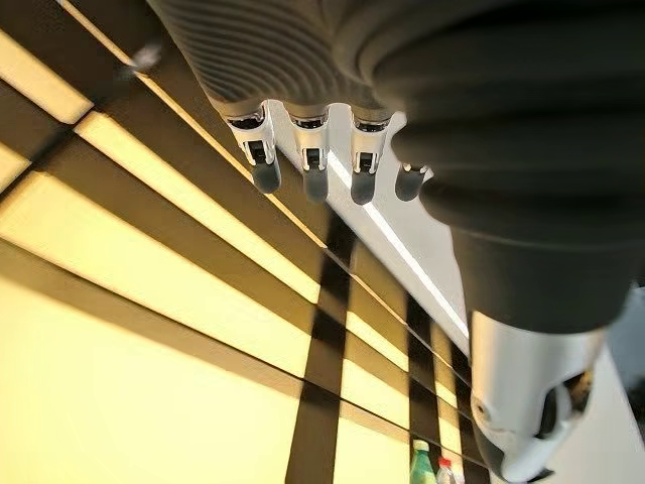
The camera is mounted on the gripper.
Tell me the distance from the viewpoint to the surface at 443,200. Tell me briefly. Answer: That's 67 millimetres.
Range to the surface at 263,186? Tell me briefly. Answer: It's roughly 162 millimetres from the lens.
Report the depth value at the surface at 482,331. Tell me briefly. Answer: Somewhere near 88 millimetres.
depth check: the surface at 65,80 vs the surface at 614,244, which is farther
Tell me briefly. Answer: The surface at 65,80 is further away.
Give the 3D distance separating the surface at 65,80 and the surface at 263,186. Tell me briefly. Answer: Straight line: 247 millimetres.
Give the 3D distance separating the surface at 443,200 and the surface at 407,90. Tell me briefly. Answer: ~23 millimetres
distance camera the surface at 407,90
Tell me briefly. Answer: About 61 millimetres from the camera.
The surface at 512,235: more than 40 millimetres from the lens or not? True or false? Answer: True
